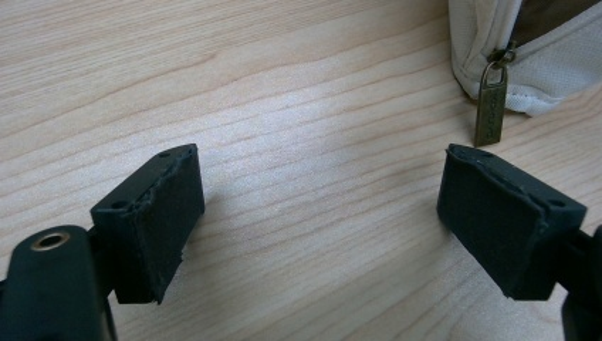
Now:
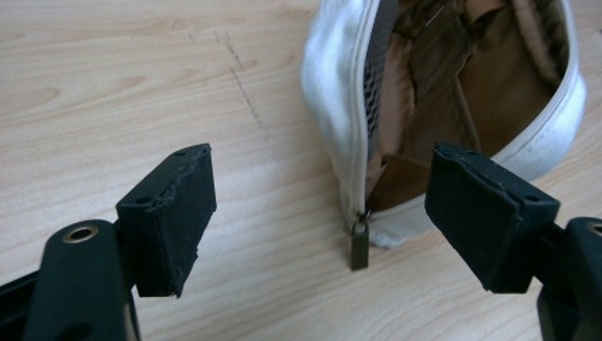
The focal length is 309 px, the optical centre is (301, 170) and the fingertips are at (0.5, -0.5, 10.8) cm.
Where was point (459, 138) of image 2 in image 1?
out of view
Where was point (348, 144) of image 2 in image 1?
out of view
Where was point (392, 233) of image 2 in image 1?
[544, 86]
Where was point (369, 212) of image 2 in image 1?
[514, 46]
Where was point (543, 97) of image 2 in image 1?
out of view
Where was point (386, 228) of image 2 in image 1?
[540, 73]
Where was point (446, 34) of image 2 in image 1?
out of view
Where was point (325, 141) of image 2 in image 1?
out of view
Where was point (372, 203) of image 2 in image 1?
[520, 31]
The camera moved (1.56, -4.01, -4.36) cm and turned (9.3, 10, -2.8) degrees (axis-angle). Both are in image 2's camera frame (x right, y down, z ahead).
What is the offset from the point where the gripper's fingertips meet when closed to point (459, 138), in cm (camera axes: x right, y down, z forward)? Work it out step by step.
Same point in image 1: out of view, so can't triangulate
Depth by eye ≈ 15.8 cm
Right of the camera = (x − centre x) × depth / focal length = (459 − 301) × 15.8 / 309 = 8.1 cm
Down from the camera = (y − centre y) × depth / focal length = (138 − 170) × 15.8 / 309 = -1.6 cm
Offset = (right, down, depth) − fingertips = (8.1, -1.6, 15.8) − (0.5, -0.5, 10.8) = (7.6, -1.1, 5.0) cm
Between the fingers? no
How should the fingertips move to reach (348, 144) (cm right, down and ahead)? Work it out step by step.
Same point in image 1: out of view, so can't triangulate
Depth by eye ≈ 11.9 cm
Right of the camera = (x − centre x) × depth / focal length = (348 − 301) × 11.9 / 309 = 1.8 cm
Down from the camera = (y − centre y) × depth / focal length = (144 − 170) × 11.9 / 309 = -1.0 cm
Offset = (right, down, depth) − fingertips = (1.8, -1.0, 11.9) − (0.5, -0.5, 10.8) = (1.3, -0.5, 1.1) cm
Between the fingers? maybe
